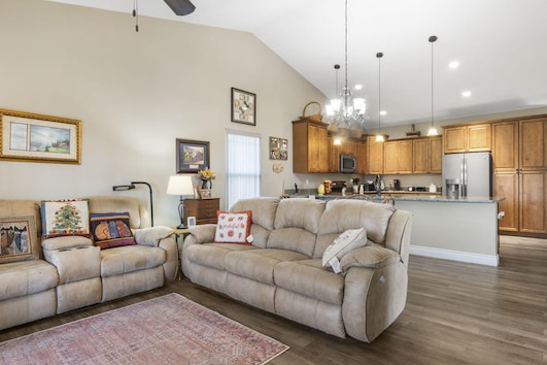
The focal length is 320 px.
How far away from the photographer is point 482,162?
6751 mm

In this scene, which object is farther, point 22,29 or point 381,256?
point 22,29

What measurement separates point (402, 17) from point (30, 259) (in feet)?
19.1

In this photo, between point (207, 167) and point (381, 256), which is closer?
point (381, 256)

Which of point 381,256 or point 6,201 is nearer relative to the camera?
point 381,256

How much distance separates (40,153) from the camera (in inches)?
140

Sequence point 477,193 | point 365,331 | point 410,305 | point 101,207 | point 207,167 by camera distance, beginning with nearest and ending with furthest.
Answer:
1. point 365,331
2. point 410,305
3. point 101,207
4. point 207,167
5. point 477,193

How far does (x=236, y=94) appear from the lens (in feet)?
18.9

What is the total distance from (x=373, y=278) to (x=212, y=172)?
360 centimetres

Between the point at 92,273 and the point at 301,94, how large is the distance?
5620mm

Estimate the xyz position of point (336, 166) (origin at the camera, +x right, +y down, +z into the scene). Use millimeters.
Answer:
(1503, -383, 7680)

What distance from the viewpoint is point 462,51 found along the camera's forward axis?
550cm

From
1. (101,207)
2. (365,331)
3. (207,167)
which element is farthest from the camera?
(207,167)

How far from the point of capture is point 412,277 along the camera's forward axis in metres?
4.00

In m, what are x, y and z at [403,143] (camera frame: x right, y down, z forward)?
(3.35, -1.00, 8.32)

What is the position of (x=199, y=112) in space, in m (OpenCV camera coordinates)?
(-1.23, -1.15, 5.19)

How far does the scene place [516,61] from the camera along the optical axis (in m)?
5.55

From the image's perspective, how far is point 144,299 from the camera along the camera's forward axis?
3.24 m

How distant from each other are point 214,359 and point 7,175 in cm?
303

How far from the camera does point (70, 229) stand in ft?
10.9

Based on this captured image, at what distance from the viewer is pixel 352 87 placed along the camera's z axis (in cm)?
718

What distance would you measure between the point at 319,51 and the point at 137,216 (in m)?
4.52

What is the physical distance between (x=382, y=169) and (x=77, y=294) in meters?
7.63
